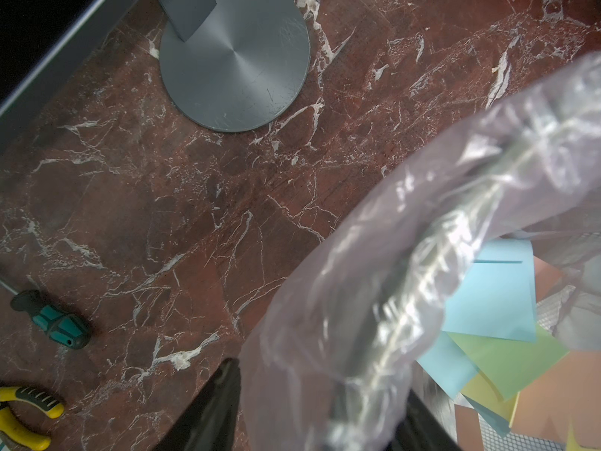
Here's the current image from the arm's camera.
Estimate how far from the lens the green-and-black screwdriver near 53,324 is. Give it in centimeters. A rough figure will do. 30 centimeters.
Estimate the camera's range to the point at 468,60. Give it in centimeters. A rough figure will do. 33 centimeters.
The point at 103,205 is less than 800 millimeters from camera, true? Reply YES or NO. YES.
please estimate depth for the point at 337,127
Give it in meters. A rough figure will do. 0.33 meters.
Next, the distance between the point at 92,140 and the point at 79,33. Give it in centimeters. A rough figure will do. 24 centimeters.
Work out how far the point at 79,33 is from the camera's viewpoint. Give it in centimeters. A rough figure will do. 15 centimeters.
